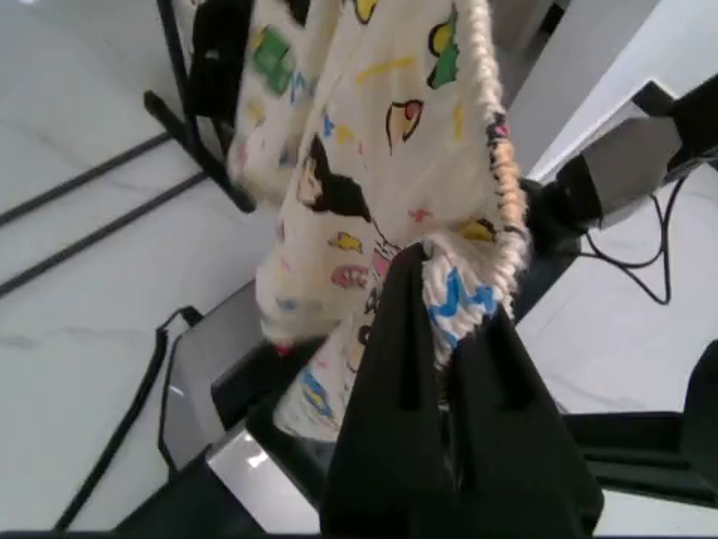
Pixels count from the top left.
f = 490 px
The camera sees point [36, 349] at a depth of 95cm.
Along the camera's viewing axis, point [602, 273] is 121cm out.
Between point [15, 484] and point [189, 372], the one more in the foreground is point [189, 372].
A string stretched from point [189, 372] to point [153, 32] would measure 103cm.
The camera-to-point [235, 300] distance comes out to 80cm.
